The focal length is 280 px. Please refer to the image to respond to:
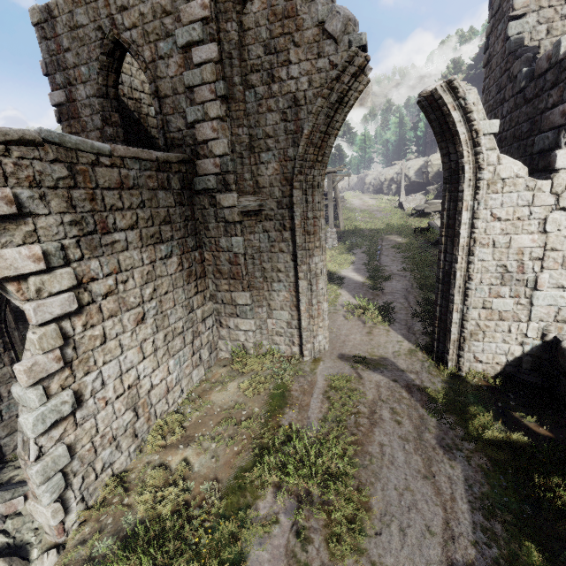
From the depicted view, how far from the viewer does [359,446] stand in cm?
583

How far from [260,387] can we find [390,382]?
11.3 ft

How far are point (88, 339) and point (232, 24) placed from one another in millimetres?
7712

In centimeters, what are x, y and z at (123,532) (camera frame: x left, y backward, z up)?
(280, -497, -439)

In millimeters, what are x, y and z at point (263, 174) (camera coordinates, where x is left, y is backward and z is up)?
(515, -7664, 2934)

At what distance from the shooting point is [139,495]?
18.2 feet

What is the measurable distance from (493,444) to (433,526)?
7.39 feet

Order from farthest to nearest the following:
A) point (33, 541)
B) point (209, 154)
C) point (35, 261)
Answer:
point (209, 154) → point (33, 541) → point (35, 261)

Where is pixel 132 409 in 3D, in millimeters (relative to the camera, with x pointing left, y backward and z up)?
(3318, -6227, -2773)

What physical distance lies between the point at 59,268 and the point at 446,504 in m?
7.55

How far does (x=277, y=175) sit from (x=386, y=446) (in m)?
6.83

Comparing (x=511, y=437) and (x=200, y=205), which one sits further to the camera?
(x=200, y=205)

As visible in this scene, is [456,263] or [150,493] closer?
[150,493]

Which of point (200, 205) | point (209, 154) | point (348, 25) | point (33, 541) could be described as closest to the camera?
point (33, 541)

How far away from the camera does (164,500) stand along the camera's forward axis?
5.41 m

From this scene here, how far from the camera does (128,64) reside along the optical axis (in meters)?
10.8

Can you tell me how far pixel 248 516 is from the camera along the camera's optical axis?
489 centimetres

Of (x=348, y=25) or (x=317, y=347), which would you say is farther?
(x=317, y=347)

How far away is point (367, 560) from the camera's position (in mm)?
4168

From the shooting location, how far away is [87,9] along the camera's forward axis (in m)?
7.56

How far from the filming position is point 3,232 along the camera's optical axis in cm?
409

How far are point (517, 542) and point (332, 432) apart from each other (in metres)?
3.14

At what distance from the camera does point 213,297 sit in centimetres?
888
